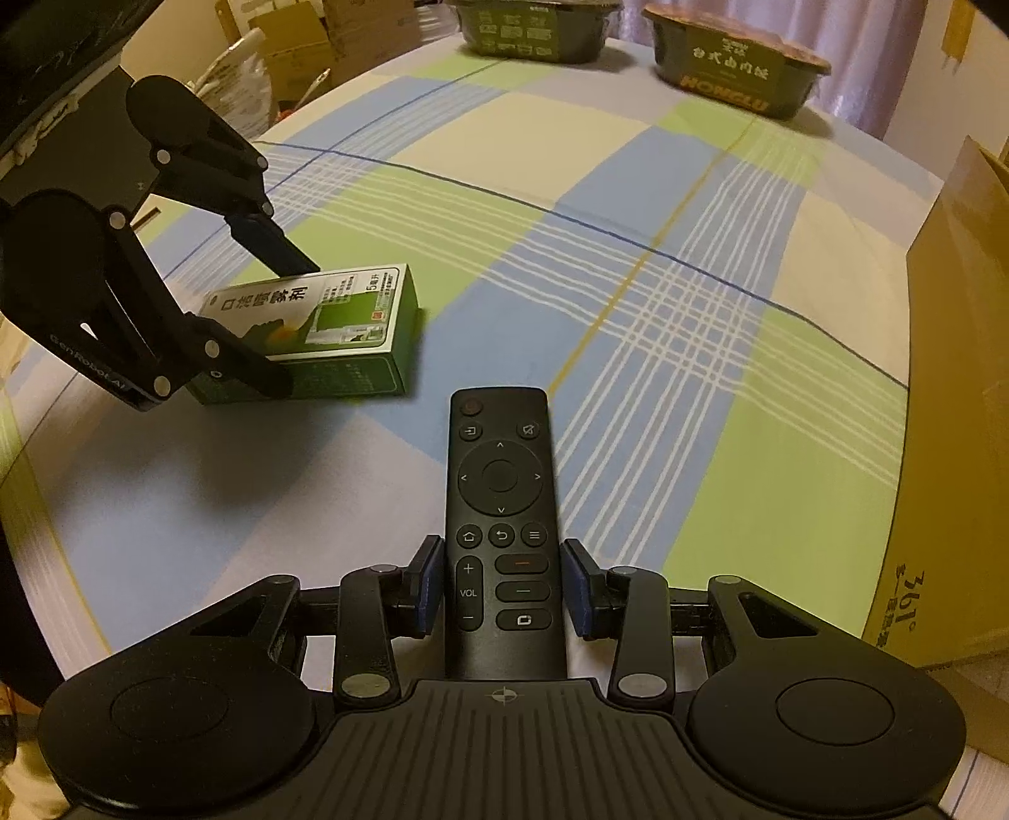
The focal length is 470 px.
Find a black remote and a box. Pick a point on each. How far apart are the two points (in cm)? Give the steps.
Black remote: pixel (502, 590), depth ≈ 12.7 cm
Box: pixel (338, 328), depth ≈ 18.6 cm
Offset in the image plane ≈ 11.1 cm
Depth offset = 18.6 - 12.7 = 5.9 cm
Distance = √(offset in the image plane² + depth offset²) = √(11.1² + 5.9²) = 12.6 cm
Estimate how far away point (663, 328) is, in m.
0.22
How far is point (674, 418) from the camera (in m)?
0.19
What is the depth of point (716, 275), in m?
0.23
